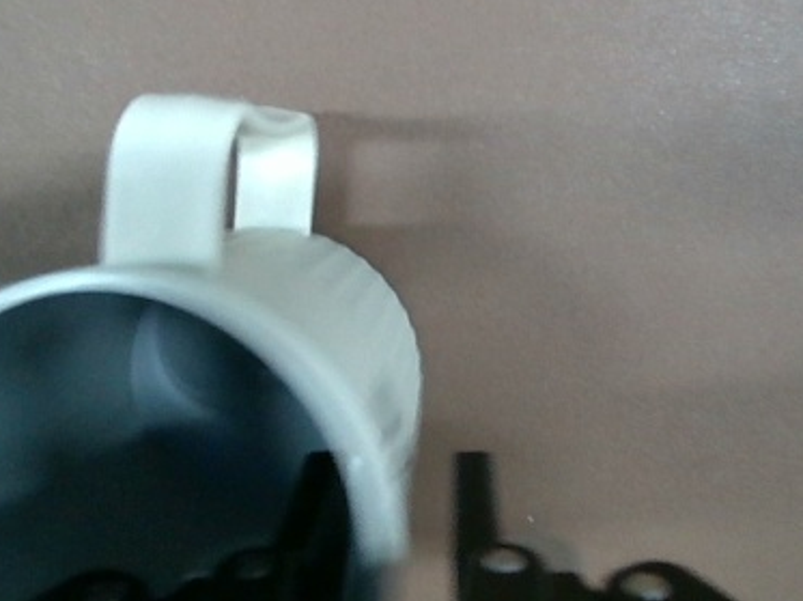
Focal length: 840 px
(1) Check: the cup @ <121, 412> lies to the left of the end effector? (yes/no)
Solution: Yes.
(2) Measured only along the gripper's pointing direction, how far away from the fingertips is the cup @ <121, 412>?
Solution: 17 mm.
